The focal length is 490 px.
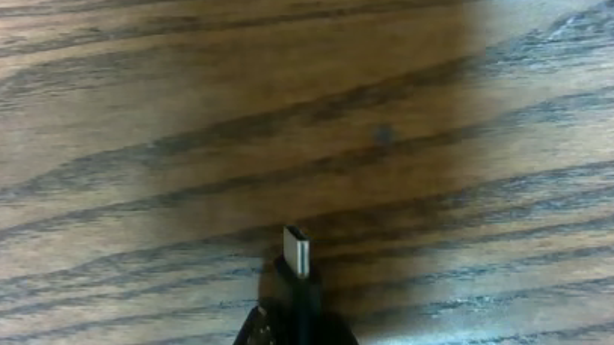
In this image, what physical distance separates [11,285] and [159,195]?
4.3cm

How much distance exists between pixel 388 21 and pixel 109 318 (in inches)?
3.31

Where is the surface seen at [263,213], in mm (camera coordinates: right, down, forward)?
(-8, 8, 93)

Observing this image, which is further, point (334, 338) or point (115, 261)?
point (115, 261)

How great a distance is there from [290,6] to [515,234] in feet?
0.18

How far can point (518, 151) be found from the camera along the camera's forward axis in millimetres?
83

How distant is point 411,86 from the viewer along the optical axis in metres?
0.08

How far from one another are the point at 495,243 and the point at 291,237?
37 millimetres

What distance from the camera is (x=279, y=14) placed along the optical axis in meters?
0.08

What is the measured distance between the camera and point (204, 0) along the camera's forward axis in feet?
0.27

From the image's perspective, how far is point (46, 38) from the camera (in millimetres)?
89

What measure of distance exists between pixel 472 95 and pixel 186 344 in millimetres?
77

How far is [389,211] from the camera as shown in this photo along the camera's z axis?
8.9 centimetres

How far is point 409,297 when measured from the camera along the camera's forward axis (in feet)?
0.31

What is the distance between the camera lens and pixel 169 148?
9.2 cm

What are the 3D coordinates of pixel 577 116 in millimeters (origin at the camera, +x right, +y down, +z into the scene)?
(45, -9, 80)

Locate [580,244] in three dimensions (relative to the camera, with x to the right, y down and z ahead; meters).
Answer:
(0.048, 0.013, 0.086)

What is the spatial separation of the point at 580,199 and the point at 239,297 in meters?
0.07

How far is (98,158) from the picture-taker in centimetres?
9.5
